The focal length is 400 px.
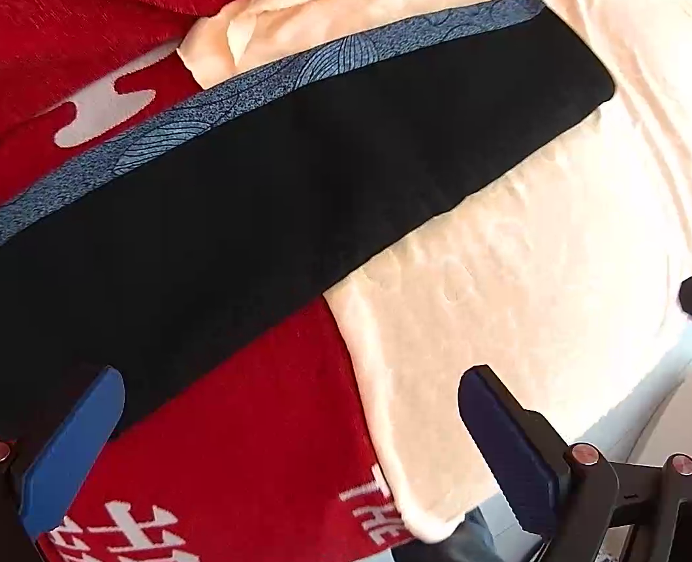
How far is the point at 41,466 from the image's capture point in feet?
0.193

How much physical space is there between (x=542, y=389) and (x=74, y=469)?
1.072ft

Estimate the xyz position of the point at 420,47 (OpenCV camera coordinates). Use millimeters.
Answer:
(67, -187, 286)

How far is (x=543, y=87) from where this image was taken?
0.296 meters

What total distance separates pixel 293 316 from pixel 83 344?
0.522 ft

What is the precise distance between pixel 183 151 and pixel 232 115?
0.044m

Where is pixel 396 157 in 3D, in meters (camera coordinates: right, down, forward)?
(0.037, -0.086, 0.274)

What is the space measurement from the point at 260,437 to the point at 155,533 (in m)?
0.139

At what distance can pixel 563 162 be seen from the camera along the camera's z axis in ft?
1.013

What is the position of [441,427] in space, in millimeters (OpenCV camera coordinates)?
(75, 111, 288)

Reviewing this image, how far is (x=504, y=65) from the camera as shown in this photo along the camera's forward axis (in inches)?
11.61

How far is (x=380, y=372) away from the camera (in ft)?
0.914

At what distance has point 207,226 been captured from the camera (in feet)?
0.858

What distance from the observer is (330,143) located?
0.891 ft

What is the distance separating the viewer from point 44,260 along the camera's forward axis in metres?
0.247

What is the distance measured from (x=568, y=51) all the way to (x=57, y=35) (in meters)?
0.441

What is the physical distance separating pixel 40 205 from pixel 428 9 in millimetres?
382

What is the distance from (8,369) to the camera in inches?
9.47
